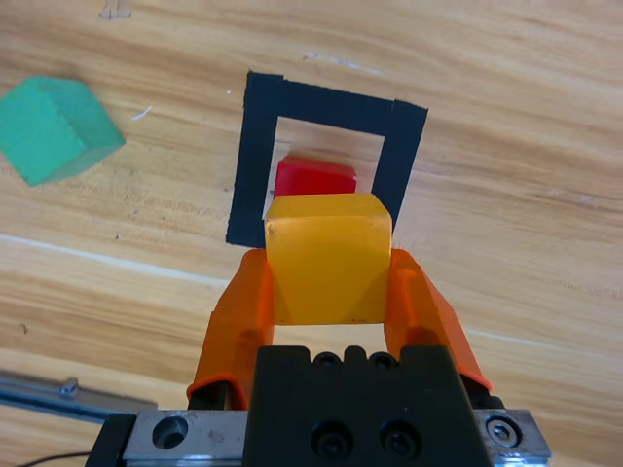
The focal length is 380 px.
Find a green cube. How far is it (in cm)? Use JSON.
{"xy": [54, 127], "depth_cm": 18.6}
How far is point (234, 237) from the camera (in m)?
0.243
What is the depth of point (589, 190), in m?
0.222
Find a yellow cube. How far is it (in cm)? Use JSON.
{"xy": [328, 255], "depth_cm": 12.6}
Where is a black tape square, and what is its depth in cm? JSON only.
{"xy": [254, 157], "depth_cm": 22.6}
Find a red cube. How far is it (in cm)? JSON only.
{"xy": [313, 177], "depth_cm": 18.7}
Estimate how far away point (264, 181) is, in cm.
23.1
